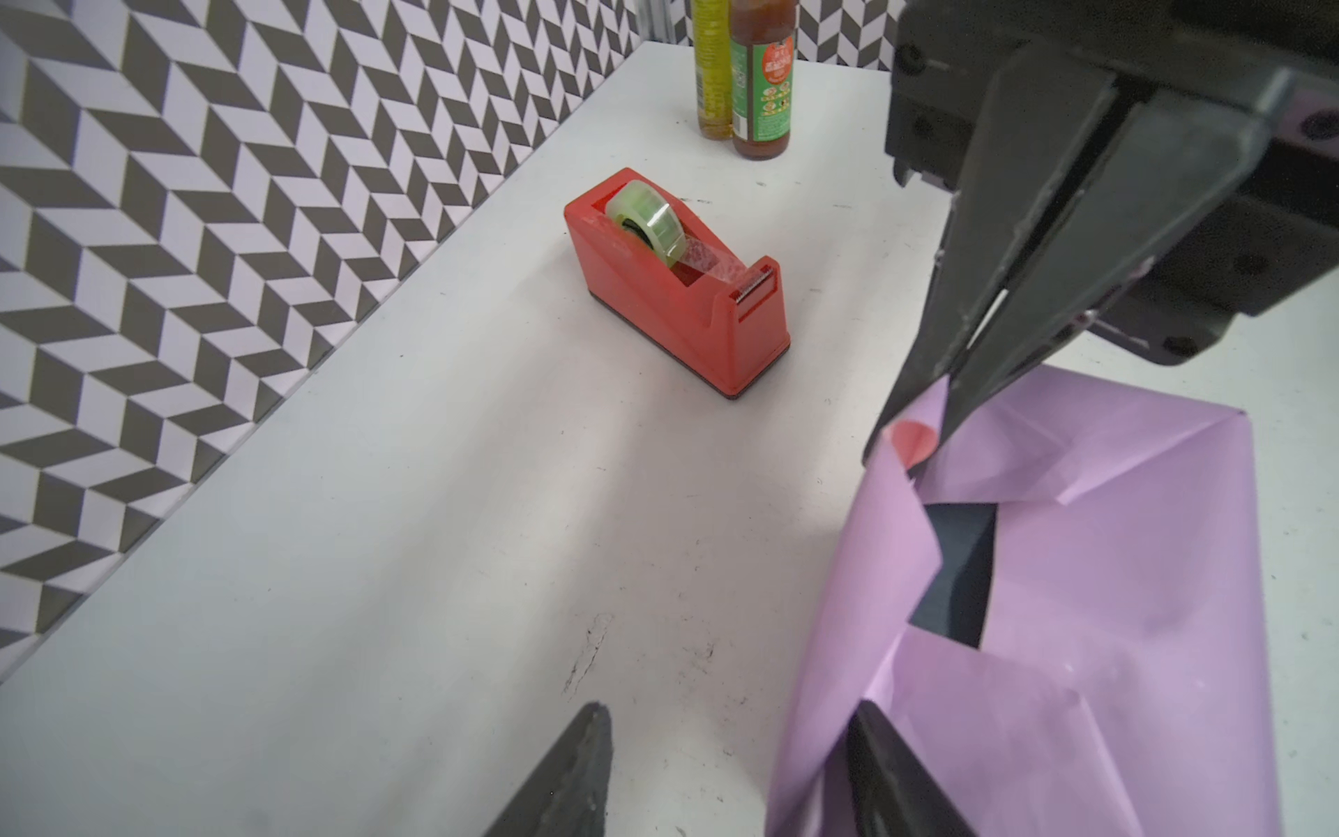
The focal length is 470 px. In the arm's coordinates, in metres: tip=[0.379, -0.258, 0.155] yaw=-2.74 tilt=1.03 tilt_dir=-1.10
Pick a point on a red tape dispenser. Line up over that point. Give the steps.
Red tape dispenser: at (680, 284)
Spot straight below the gripper: (743, 744)
Error right in the image: about -0.023 m
Error up in the image: about 0.214 m
Image right, in the arm's axes = (cos(yaw), sin(yaw)) = (cos(-2.74), sin(-2.74)) = (-0.920, -0.391)
Image up, in the arm's axes = (-sin(yaw), cos(yaw)) = (0.391, -0.920)
Move = error right * image right + error up * image up = -0.023 * (-0.920, -0.391) + 0.214 * (0.391, -0.920) = (0.105, -0.188) m
Goal = tip + move = (0.379, -0.258) + (0.105, -0.188) = (0.484, -0.446) m
Distance to move = sqrt(0.105^2 + (-0.188)^2) = 0.215 m
Already lined up (within 0.02 m)? 0.215 >= 0.02, so no
